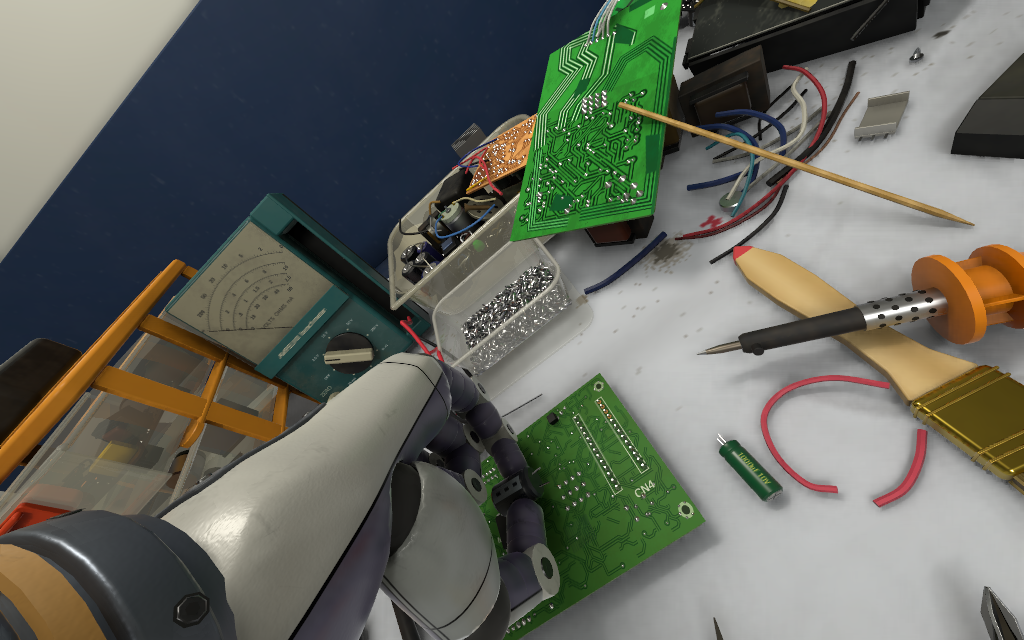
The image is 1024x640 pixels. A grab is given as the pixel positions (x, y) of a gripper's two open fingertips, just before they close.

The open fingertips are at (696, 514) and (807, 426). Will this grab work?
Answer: Yes

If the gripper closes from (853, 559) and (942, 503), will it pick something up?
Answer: No

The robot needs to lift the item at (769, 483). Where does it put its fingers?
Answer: [[717, 494], [784, 448]]

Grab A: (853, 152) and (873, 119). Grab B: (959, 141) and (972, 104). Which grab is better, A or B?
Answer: A

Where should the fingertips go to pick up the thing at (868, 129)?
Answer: [[865, 151], [879, 118]]

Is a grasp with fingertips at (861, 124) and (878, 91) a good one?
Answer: Yes

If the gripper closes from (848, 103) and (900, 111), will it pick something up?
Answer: No

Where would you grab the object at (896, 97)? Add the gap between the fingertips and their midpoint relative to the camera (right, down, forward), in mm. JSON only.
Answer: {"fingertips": [[881, 120], [894, 89]], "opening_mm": 24, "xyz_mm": [207, -119, 198]}

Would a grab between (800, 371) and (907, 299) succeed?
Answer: No

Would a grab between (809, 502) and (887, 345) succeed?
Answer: No

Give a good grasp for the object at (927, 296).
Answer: [[807, 314], [826, 380]]

